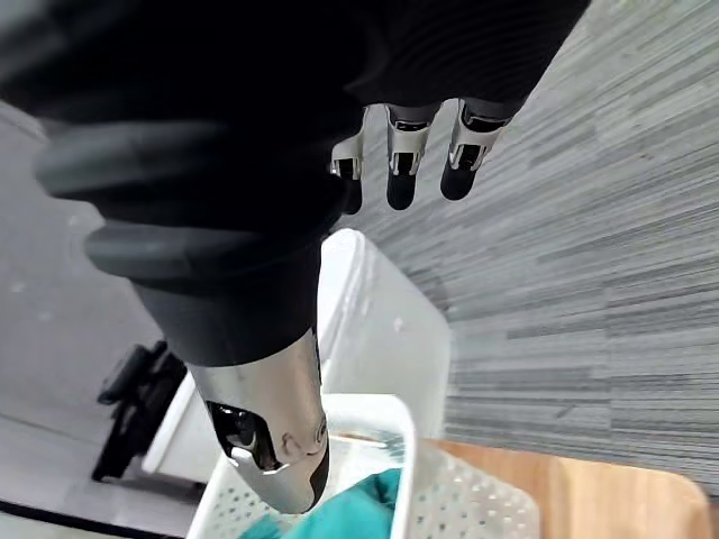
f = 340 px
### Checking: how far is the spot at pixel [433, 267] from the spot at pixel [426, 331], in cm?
25.4 cm.

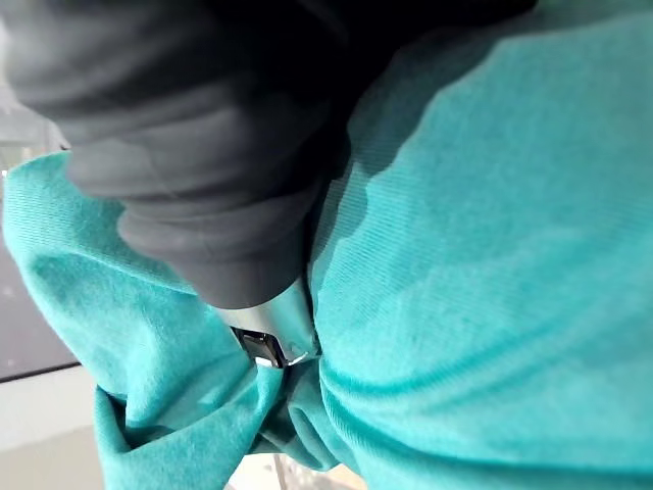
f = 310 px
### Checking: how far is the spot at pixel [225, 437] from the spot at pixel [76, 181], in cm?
9.0 cm.

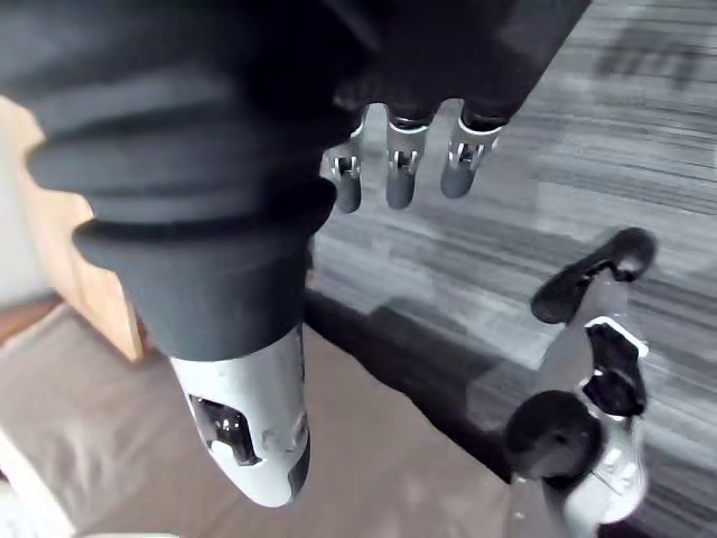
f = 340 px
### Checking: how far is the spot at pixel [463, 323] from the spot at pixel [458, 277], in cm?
9.5 cm.

